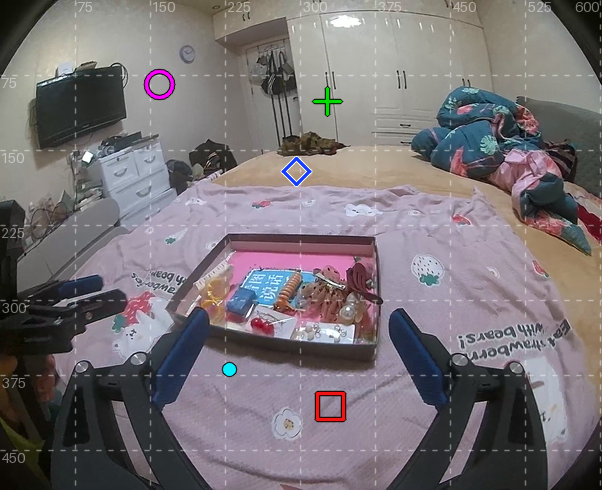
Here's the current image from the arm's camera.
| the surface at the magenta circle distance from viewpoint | 150.9cm |
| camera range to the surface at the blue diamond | 103.0cm |
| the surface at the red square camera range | 20.0cm |
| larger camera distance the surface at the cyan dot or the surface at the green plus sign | the surface at the green plus sign |
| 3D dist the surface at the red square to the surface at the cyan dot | 12.9cm |
